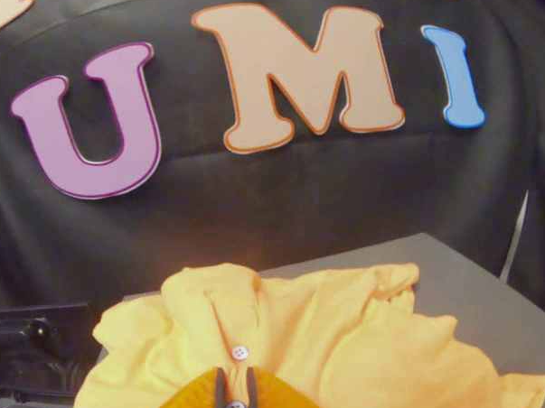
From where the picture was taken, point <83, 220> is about 49.8 centimeters away.
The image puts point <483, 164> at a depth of 59.7 centimeters.
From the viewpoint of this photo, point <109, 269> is 53.5 centimeters away.
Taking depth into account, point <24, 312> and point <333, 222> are 54.5 centimeters apart.
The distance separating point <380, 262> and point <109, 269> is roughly 51.9 centimeters.
